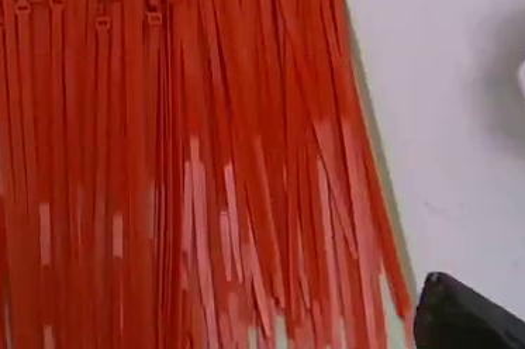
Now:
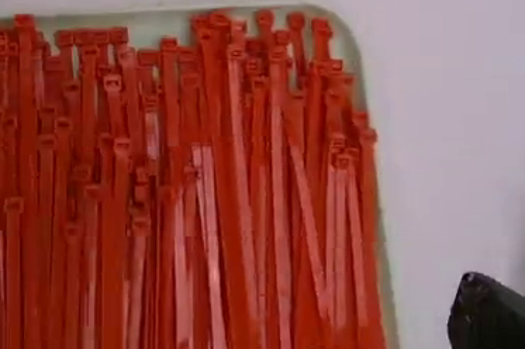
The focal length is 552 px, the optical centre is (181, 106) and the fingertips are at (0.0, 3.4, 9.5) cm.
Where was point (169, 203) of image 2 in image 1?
[176, 4]
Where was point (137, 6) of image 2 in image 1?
out of view
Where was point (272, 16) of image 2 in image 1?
out of view
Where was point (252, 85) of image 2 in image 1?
out of view
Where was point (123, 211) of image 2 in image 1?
[140, 10]
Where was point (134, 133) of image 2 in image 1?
out of view
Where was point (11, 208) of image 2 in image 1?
[56, 3]
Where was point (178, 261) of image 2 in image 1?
[185, 44]
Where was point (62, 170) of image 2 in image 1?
out of view
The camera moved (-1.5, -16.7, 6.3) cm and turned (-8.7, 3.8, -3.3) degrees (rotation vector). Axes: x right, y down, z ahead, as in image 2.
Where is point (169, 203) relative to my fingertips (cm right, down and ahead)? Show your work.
Same point in image 1: (176, 4)
Lens distortion: small
With the camera's turn undone = (176, 4) rotated by (8.7, -3.8, 3.3) degrees = (147, -87)
Parallax in y = -87 - 203 = -290 px
Pixels from centre = -87 - 106 = -193 px
Depth = (focal length * move down - pixels from centre * move ahead) / parallax = (552 * (-16.7) - (-193) * 6.3) / (-290) = (-9218.4 - (-1215.9)) / (-290) = -8002.5 / (-290) = 27.6 cm
Right of the camera = (x - centre x) * depth / focal length = (169 - 181) * 27.6 / 552 = -0.6 cm
Down from the camera = (y - centre y) * depth / focal length = (203 - 106) * 27.6 / 552 = 4.9 cm
Offset = (right, down, depth) - fingertips = (-0.6, 4.9, 27.6) - (0.0, 3.4, 9.5) = (-0.6, 1.5, 18.1) cm
Is that point where the fingertips would close? no
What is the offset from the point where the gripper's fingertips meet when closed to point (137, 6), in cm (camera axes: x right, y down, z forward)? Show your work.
Same point in image 1: out of view, so can't triangulate
Depth by eye: about 29.8 cm
Right of the camera = (x - centre x) * depth / focal length = (137 - 181) * 29.8 / 552 = -2.4 cm
Down from the camera = (y - centre y) * depth / focal length = (6 - 106) * 29.8 / 552 = -5.4 cm
Offset = (right, down, depth) - fingertips = (-2.4, -5.4, 29.8) - (0.0, 3.4, 9.5) = (-2.4, -8.8, 20.3) cm
Is that point where the fingertips would close? no
